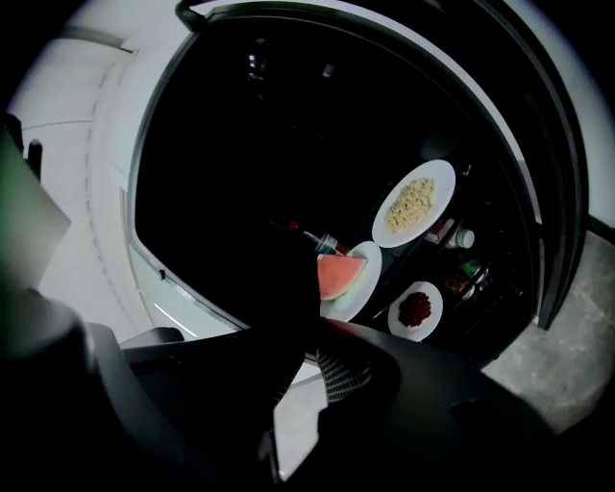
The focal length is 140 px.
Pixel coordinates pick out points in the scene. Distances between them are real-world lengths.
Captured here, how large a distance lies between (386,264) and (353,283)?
5.7cm

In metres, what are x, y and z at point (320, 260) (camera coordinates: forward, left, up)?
(0.227, -0.018, -0.022)

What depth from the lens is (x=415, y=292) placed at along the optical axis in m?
0.300

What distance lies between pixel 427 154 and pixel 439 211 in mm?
113

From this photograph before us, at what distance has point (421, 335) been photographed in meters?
0.224

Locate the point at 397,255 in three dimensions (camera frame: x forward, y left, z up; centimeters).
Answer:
(16.8, -11.3, -1.1)

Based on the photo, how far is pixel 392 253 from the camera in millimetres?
177

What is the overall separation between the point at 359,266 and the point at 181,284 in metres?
0.254

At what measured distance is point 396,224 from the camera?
0.183 meters

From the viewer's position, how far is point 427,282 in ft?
0.923

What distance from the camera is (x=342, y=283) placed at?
214 mm

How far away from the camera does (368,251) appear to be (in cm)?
21.8

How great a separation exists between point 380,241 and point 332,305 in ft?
0.410

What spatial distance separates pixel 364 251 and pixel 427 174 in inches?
5.95

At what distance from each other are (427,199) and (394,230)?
0.192 ft

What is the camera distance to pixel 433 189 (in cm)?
14.0

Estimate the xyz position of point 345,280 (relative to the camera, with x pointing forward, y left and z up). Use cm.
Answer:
(21.3, -5.5, -5.0)

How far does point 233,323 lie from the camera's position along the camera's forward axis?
0.164 m
